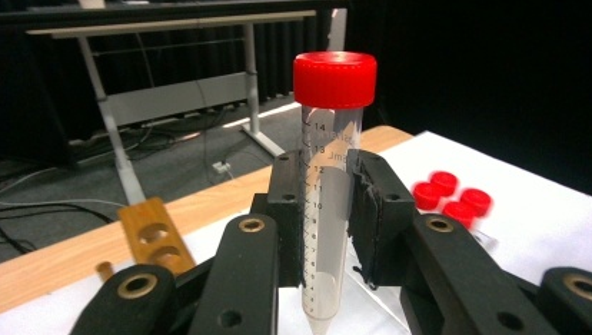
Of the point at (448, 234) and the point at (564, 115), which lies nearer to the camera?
the point at (448, 234)
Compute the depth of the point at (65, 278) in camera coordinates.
0.326 m
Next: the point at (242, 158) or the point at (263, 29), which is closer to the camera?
the point at (242, 158)
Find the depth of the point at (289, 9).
1.125 m
